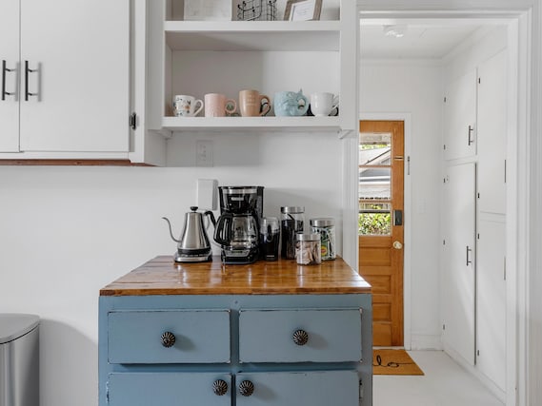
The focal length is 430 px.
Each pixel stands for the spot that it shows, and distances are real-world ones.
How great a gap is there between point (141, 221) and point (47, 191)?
431 millimetres

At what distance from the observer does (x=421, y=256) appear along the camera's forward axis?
3.92m

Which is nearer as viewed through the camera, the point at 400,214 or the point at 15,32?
the point at 15,32

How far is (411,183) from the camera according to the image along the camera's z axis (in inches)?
154

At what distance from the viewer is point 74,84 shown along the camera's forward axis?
1511mm

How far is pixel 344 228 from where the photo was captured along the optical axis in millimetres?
1881

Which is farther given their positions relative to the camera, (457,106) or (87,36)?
(457,106)

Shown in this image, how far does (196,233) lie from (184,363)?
21.2 inches

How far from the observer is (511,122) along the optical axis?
2.00 m

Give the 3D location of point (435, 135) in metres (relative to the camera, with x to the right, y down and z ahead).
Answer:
(1.50, -0.62, 3.89)

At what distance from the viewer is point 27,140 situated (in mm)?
1513

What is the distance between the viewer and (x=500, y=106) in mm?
2859

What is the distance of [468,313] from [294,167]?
7.53 ft

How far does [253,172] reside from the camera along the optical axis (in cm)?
187

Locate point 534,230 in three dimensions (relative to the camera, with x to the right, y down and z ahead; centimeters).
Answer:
(118, 12, 192)

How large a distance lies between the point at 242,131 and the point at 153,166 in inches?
16.3

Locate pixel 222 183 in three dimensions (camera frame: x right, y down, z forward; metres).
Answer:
(-0.21, -0.09, 1.87)

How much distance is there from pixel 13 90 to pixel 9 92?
0.06 feet

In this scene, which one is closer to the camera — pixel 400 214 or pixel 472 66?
pixel 472 66

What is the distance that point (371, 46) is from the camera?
138 inches

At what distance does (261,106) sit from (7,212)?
3.97ft

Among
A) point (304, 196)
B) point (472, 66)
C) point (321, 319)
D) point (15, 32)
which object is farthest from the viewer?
point (472, 66)

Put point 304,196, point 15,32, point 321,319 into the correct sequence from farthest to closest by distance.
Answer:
point 304,196
point 15,32
point 321,319
